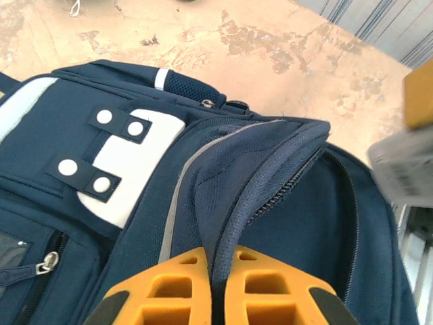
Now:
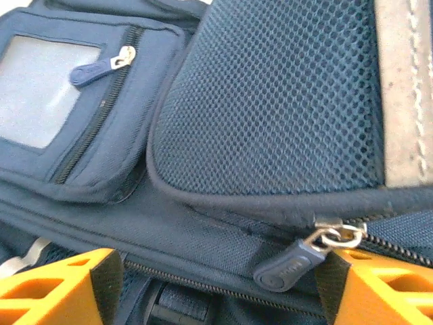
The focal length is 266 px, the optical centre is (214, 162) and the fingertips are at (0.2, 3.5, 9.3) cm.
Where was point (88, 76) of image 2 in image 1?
[13, 279]
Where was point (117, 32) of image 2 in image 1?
[44, 235]
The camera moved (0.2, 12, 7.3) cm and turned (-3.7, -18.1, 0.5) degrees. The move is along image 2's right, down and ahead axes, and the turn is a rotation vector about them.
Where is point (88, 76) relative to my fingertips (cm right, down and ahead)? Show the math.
Same point in image 1: (13, 279)
Lens distortion: small
With the camera's turn undone = (13, 279) rotated by (3.7, 18.1, -0.5) degrees = (126, 244)
Parallax in y = 244 - 76 = 168 px
Pixels from centre = 244 - 162 = 82 px
Depth = (focal length * move down - pixels from centre * move ahead) / parallax = (266 * 12 - 82 * 7.3) / 168 = (3192 - 598.6) / 168 = 2593.4 / 168 = 15.4 cm
Right of the camera = (x - centre x) * depth / focal length = (88 - 214) * 15.4 / 266 = -7.3 cm
Down from the camera = (y - centre y) * depth / focal length = (76 - 162) * 15.4 / 266 = -5.0 cm
Offset = (right, down, depth) - fingertips = (-7.3, -5.0, 15.4) - (0.2, 3.5, 9.3) = (-7.5, -8.5, 6.1) cm
Would closing now pinch that exact spot? no
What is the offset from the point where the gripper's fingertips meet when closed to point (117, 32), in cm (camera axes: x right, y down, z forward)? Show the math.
Same point in image 1: (44, 235)
Lens distortion: small
With the camera's turn undone = (44, 235) rotated by (3.7, 18.1, -0.5) degrees = (147, 210)
Parallax in y = 210 - 32 = 178 px
Pixels from centre = 210 - 162 = 48 px
Depth = (focal length * move down - pixels from centre * move ahead) / parallax = (266 * 12 - 48 * 7.3) / 178 = (3192 - 350.4) / 178 = 2841.6 / 178 = 16.0 cm
Right of the camera = (x - centre x) * depth / focal length = (117 - 214) * 16.0 / 266 = -5.8 cm
Down from the camera = (y - centre y) * depth / focal length = (32 - 162) * 16.0 / 266 = -7.8 cm
Offset = (right, down, depth) - fingertips = (-5.8, -7.8, 16.0) - (0.2, 3.5, 9.3) = (-6.0, -11.3, 6.7) cm
Would closing now pinch that exact spot? no
